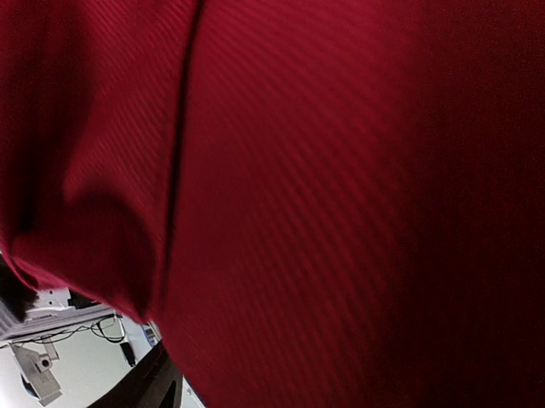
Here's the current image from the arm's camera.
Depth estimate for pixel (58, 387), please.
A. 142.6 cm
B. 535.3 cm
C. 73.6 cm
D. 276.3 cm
C
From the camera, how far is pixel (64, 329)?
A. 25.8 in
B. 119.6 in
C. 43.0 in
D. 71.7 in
A
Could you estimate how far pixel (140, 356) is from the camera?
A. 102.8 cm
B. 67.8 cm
B
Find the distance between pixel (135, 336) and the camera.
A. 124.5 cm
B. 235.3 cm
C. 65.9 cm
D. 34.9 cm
C
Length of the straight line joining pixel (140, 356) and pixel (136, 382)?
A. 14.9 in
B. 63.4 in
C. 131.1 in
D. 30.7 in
D
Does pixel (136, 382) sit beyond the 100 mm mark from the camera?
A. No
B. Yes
A
